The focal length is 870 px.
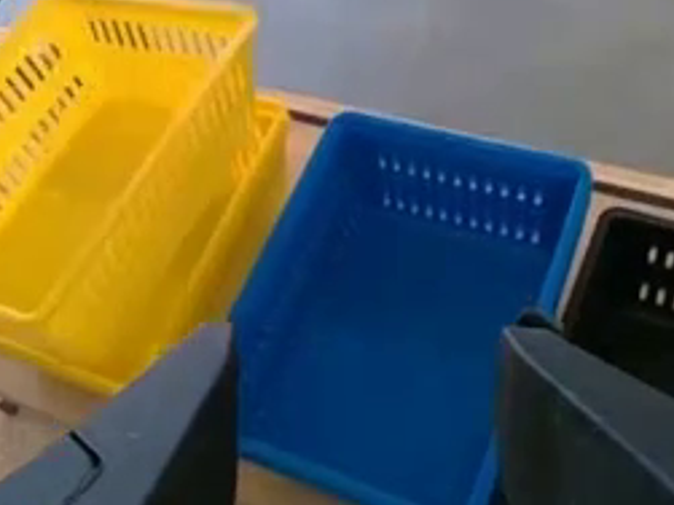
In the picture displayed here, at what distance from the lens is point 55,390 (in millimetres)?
469

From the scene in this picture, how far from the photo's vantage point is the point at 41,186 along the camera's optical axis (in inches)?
18.95

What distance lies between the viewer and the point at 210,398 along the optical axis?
82 mm

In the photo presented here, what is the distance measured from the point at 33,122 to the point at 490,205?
253mm

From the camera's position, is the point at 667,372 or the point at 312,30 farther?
the point at 312,30

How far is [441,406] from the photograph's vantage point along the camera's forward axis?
0.42 m

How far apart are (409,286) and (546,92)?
133.8 centimetres

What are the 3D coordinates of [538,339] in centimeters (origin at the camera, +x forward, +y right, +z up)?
(10.2, 2.3, -1.0)

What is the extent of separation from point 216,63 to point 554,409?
1.201 feet

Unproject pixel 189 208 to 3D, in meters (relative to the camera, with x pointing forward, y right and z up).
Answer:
(0.444, -0.076, 0.023)

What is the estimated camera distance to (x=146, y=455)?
2.74 inches

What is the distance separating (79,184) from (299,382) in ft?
0.55

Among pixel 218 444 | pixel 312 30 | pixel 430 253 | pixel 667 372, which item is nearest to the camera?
pixel 218 444

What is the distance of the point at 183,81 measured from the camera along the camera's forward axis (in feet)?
1.58

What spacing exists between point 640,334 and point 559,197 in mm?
72

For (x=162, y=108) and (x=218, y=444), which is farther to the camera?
(x=162, y=108)

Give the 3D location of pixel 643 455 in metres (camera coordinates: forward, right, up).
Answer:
(0.073, 0.025, -0.016)

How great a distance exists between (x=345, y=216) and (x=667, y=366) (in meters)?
0.17

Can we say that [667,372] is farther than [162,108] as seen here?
No

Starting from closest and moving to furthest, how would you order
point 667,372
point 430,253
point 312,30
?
point 667,372
point 430,253
point 312,30

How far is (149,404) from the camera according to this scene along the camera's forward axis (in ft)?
0.26

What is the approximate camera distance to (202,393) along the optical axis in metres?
0.08

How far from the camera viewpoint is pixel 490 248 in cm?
44.8
